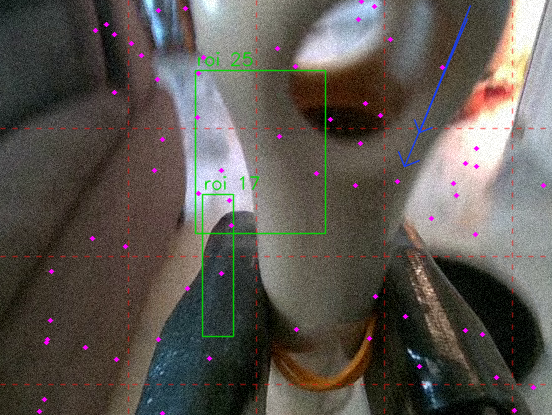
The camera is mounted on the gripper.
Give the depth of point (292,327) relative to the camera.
6.7 centimetres.
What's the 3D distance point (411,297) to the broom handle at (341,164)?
2.4 centimetres or so.
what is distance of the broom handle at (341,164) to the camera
Somewhere near 6.7 centimetres.
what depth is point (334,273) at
Maybe 6.2 centimetres.
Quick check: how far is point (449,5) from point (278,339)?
I'd say 5.9 centimetres.
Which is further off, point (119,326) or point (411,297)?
I'd go with point (119,326).
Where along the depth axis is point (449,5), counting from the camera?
Looks like 6.0 centimetres.
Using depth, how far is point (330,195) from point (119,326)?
Just about 84.3 centimetres.
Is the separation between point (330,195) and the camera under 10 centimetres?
yes
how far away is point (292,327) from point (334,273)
It's about 1.3 centimetres.
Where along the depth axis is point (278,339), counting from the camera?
7.0 centimetres or so.
